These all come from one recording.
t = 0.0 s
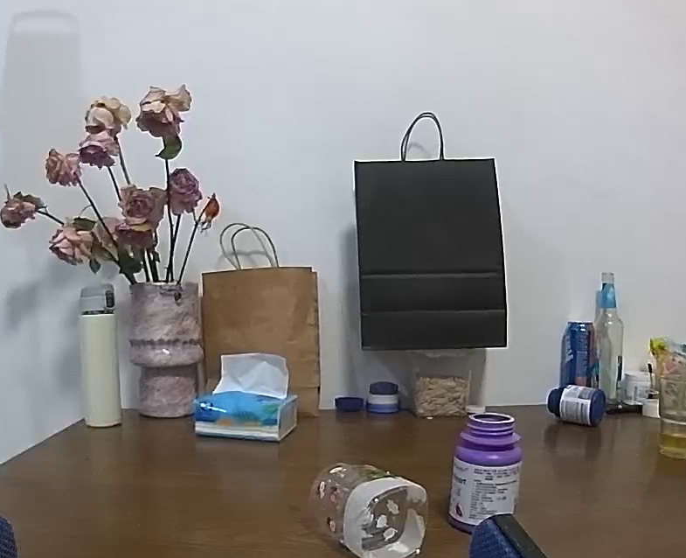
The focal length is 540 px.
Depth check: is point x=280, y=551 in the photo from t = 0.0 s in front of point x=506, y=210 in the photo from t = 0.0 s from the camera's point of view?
yep
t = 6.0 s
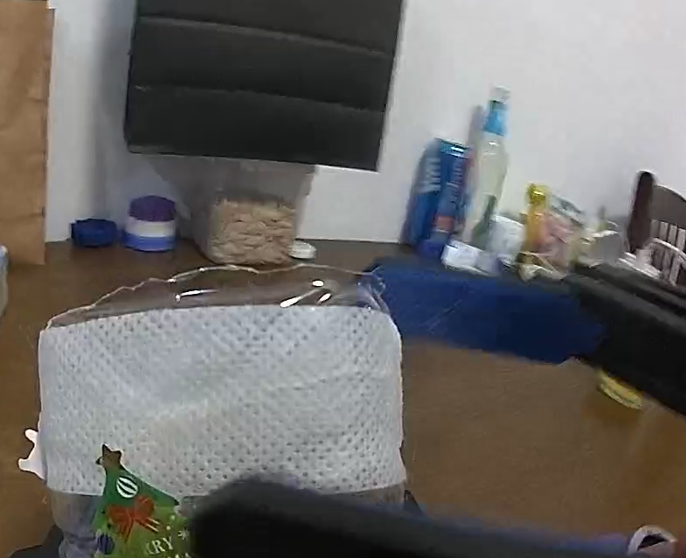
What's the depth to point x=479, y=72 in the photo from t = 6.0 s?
approximately 755 mm
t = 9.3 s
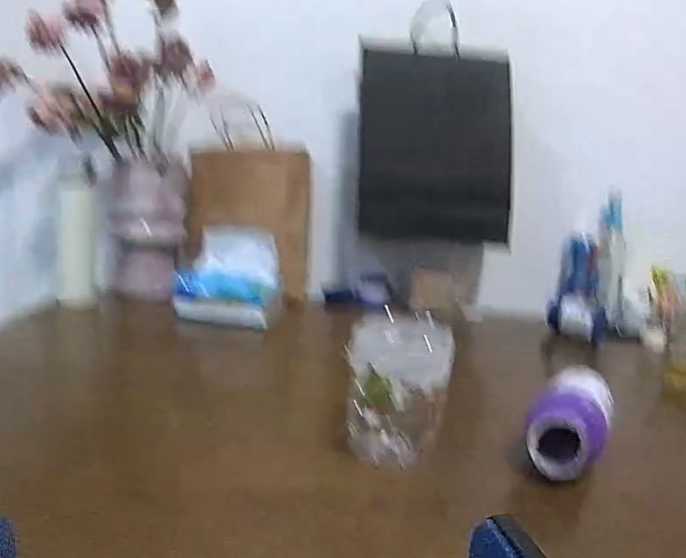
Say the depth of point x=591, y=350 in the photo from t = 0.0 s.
approximately 1003 mm
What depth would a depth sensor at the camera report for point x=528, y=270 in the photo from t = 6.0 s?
approximately 800 mm
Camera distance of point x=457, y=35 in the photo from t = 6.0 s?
approximately 713 mm
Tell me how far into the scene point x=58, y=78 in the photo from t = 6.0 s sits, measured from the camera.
approximately 481 mm
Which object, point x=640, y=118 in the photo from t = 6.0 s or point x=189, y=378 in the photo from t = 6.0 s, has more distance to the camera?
point x=640, y=118 in the photo from t = 6.0 s
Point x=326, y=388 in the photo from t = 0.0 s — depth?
approximately 1015 mm
